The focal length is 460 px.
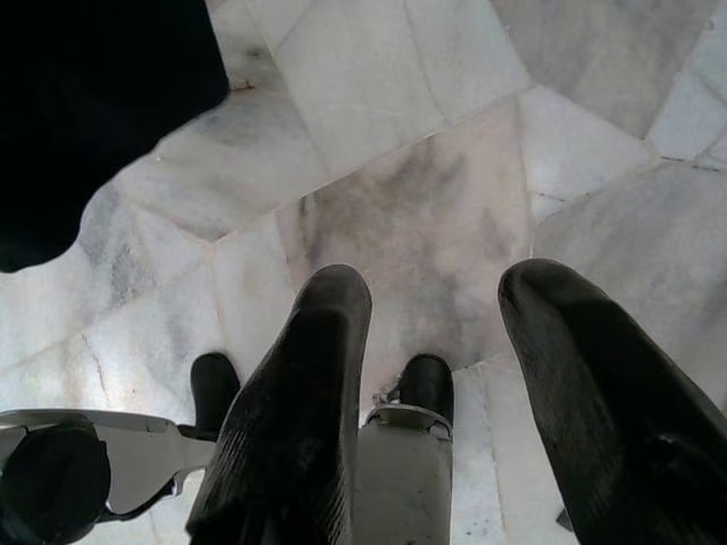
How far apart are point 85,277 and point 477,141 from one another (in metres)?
0.596

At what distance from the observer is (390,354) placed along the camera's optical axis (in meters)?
0.613

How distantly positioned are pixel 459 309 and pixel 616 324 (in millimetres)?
539

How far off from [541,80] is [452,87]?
114 mm

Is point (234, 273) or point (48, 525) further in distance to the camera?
point (234, 273)

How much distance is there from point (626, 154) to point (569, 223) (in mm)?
112

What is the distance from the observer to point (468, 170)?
1.987 feet

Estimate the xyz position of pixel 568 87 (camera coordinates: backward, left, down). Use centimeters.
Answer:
(-59.3, -26.4, -23.0)

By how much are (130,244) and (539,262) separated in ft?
2.231

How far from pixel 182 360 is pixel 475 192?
47.2 centimetres

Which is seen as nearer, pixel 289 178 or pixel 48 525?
pixel 48 525

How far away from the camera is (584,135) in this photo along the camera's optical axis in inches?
23.19

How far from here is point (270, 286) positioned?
2.093ft

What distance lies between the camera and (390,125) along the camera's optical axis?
621mm

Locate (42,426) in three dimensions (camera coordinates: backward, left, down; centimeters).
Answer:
(-32.4, 23.1, 11.6)

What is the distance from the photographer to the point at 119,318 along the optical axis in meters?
0.667

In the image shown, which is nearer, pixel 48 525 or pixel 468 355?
pixel 48 525

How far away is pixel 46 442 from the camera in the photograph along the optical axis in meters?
0.315

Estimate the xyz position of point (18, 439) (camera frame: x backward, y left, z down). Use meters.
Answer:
(-0.306, 0.234, 0.118)

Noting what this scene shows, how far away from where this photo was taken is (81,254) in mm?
675

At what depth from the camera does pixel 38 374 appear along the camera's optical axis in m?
0.686
